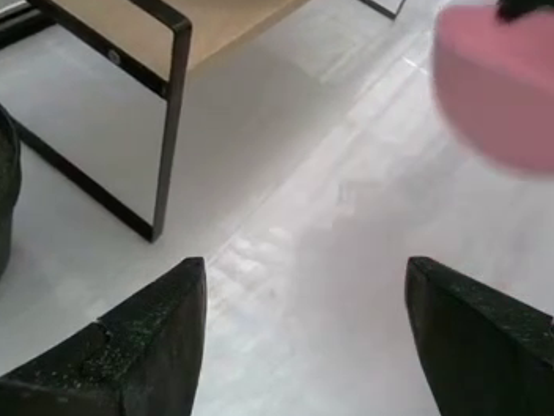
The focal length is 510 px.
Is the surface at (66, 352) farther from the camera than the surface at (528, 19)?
No.
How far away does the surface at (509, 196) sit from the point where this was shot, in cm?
47.3 cm.
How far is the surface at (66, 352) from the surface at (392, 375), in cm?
31.0 cm.
